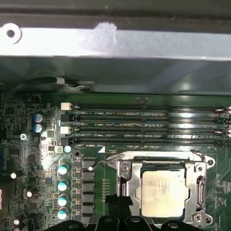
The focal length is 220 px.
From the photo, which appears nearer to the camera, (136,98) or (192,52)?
(192,52)

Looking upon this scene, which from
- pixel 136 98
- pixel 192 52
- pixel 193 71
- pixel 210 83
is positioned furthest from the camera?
pixel 136 98

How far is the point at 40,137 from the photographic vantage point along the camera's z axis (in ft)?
0.651

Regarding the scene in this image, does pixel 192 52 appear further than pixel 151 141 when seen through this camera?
No

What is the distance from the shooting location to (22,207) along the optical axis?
0.648 feet

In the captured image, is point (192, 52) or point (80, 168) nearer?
point (192, 52)

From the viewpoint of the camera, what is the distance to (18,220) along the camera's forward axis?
18.5cm

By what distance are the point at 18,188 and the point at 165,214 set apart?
0.140 meters

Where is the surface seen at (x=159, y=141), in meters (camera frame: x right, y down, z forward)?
(0.042, 0.024, 0.205)

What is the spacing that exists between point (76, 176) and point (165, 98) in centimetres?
11.2

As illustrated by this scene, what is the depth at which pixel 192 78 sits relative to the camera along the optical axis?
0.136 metres

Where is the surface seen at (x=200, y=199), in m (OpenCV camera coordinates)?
(0.080, 0.079, 0.202)

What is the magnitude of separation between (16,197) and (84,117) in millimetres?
101

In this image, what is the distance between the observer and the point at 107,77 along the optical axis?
0.143 m

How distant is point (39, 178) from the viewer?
7.83 inches

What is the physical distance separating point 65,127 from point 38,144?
0.039 meters

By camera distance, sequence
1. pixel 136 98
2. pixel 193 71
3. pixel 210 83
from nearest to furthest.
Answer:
pixel 193 71
pixel 210 83
pixel 136 98

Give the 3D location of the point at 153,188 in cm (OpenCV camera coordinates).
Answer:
(3.5, 6.8, 19.8)

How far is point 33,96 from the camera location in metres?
0.200

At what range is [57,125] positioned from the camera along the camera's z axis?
20.0 cm

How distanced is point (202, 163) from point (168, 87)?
85mm

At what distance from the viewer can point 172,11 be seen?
2.10 inches
